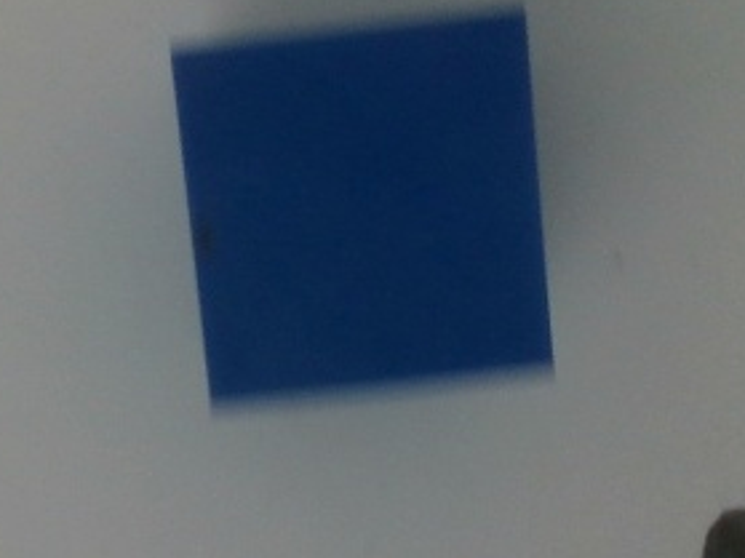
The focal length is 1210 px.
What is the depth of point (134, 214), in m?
0.22
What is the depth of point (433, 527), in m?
0.23
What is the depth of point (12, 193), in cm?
22.3
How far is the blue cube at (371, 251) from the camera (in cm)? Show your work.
True span ~ 5.0 cm
Endpoints: (347, 31), (386, 379)
Apparent span = sqrt((386 - 347)**2 + (379 - 31)**2) = 350 px
Depth = focal length * true span / apparent span = 1210 * 5.0 / 350 = 17.3 cm
